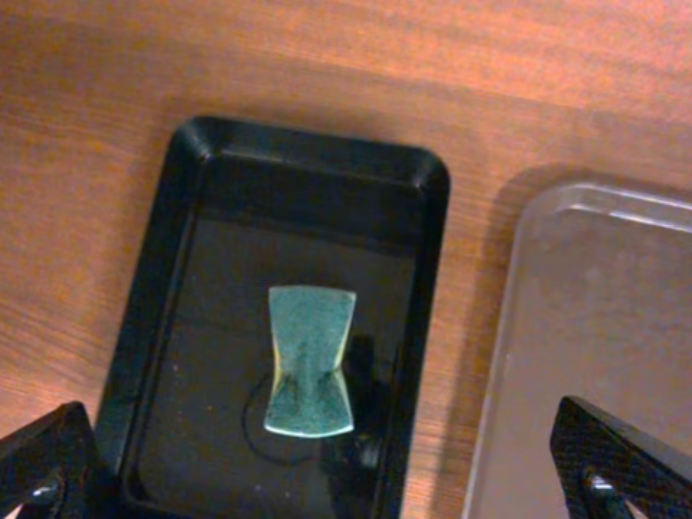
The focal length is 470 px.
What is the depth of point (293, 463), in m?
0.31
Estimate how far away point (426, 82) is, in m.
0.36
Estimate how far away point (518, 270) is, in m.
0.32
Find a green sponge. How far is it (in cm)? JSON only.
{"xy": [310, 413], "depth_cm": 28.5}
